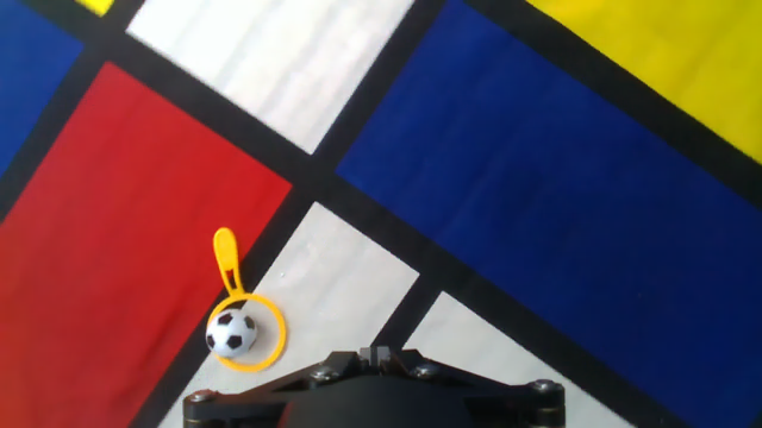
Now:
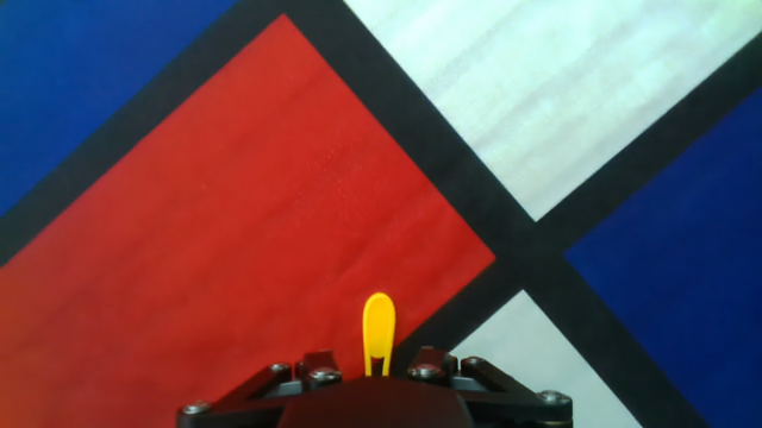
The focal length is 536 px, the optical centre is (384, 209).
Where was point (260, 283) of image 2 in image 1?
[140, 242]
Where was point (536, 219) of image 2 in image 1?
[311, 152]
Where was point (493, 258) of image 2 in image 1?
[291, 186]
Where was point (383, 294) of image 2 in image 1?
[224, 228]
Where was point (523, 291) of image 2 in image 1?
[315, 202]
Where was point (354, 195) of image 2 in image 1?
[187, 167]
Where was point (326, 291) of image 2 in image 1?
[186, 236]
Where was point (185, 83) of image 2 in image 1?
[56, 122]
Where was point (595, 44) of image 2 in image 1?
[318, 27]
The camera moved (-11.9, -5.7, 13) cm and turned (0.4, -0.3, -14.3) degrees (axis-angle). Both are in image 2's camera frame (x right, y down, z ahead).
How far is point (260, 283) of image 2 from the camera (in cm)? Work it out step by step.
Same point in image 1: (140, 242)
Lens distortion: small
With the camera's turn undone = (140, 242) rotated by (-0.4, 0.3, 14.3) degrees = (142, 185)
Shift in x = 142 - 260 = -118 px
Pixels from centre = 142 - 384 = -242 px
Depth = (focal length * move right - pixels from centre * move ahead) / shift = (536 * (-11.9) - (-242) * 13) / (-118) = (-6378.4 - (-3146)) / (-118) = -3232.4 / (-118) = 27.4 cm
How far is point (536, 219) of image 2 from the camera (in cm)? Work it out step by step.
Same point in image 1: (311, 152)
Lens distortion: small
With the camera's turn undone = (311, 152) rotated by (-0.4, 0.3, 14.3) degrees = (330, 140)
Shift in x = 330 - 536 = -206 px
Pixels from centre = 330 - 384 = -54 px
Depth = (focal length * move right - pixels from centre * move ahead) / shift = (536 * (-11.9) - (-54) * 13) / (-206) = (-6378.4 - (-702)) / (-206) = -5676.4 / (-206) = 27.6 cm
